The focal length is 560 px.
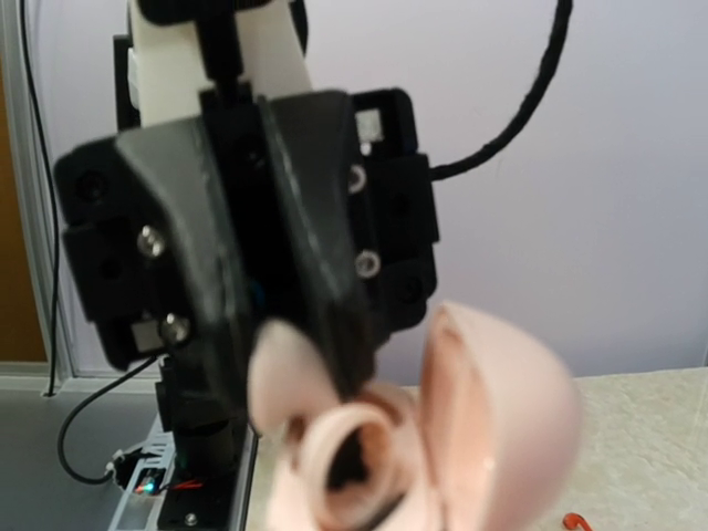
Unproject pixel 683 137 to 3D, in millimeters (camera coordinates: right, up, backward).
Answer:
(476, 182, -722)

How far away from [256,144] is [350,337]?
0.253 feet

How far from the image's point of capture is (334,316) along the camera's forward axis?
0.073 metres

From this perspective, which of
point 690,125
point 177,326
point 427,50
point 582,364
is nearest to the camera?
point 177,326

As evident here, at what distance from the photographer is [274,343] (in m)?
0.072

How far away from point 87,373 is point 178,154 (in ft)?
2.575

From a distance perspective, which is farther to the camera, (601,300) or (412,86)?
(601,300)

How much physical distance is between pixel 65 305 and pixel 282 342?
78.8 centimetres

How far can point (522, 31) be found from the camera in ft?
2.183

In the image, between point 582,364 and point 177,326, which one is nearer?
point 177,326

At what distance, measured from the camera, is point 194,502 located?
526 mm

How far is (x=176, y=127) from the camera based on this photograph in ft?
0.386

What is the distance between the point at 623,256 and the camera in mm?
773

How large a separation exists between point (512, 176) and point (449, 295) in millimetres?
184

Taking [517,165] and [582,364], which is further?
[582,364]

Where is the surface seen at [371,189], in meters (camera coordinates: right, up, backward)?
(0.006, 0.021, -0.153)

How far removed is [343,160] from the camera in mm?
105

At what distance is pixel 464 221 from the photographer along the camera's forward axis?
0.744m

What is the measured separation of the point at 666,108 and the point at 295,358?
2.659 ft

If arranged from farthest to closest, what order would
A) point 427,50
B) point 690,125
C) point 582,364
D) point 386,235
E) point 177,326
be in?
1. point 582,364
2. point 690,125
3. point 427,50
4. point 386,235
5. point 177,326

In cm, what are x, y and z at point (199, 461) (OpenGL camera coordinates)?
(-15.5, -20.4, -56.0)

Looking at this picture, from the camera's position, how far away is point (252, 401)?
71 millimetres

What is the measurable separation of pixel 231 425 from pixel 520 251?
0.446m
